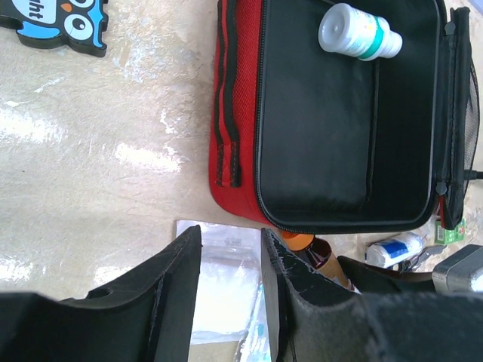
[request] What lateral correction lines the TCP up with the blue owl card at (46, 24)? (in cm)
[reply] Left 12.6 cm
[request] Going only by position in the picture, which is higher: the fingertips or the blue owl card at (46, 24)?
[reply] The blue owl card at (46, 24)
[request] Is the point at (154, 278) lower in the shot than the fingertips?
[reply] Yes
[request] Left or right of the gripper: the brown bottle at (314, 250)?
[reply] Right
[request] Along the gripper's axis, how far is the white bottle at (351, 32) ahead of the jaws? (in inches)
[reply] 8.9 in
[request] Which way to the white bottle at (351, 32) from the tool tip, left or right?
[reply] Right
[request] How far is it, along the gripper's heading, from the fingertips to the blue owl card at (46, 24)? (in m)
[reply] 0.131 m
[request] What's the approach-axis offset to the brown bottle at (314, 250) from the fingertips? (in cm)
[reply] 6.5 cm
